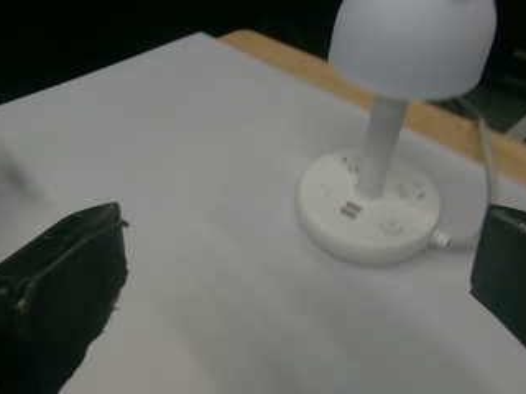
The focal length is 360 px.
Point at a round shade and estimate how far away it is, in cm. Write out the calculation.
Location: (410, 48)
Edges: (331, 50), (489, 50)
Apparent span = 489 - 331 = 158 px
Actual span ~ 8.1 cm
Depth = focal length * actual span / apparent span = 360 * 8.1 / 158 = 18.5 cm
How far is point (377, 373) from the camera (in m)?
0.229
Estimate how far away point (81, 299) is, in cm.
6.9
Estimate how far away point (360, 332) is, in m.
0.248
